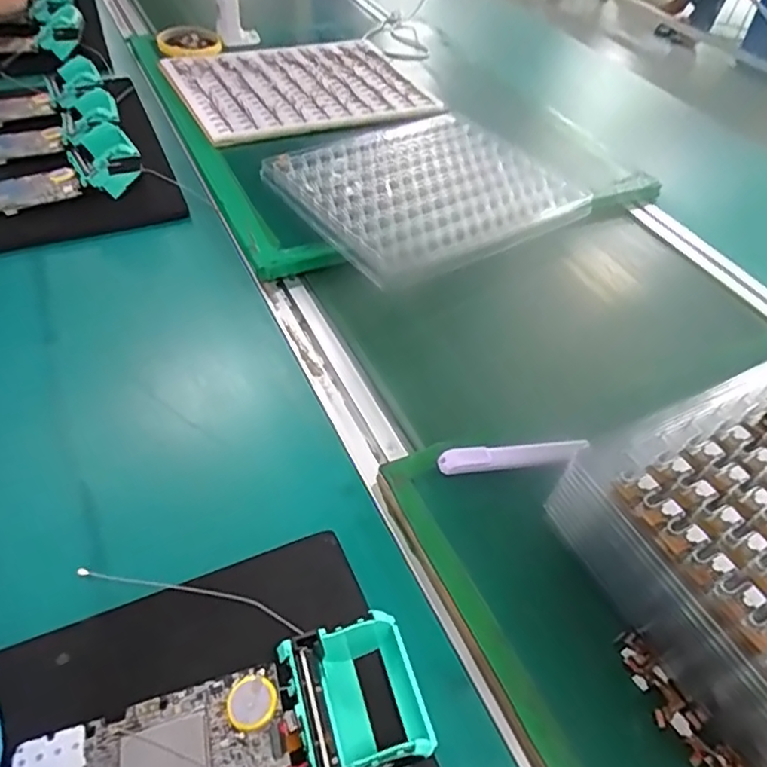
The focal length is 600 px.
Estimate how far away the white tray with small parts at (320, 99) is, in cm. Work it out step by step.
Endpoints: (194, 117), (434, 96)
Real size ≈ 33.1 cm
Size in pixels = √((434 - 194)² + (117 - 96)²) = 241 px
Distance = focal length × real size / size in pixels = 600 × 33.1 / 241 = 82.4 cm
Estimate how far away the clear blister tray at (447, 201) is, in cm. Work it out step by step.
Endpoints: (262, 164), (591, 209)
Real size ≈ 36.1 cm
Size in pixels = √((591 - 262)² + (209 - 164)²) = 332 px
Distance = focal length × real size / size in pixels = 600 × 36.1 / 332 = 65.2 cm
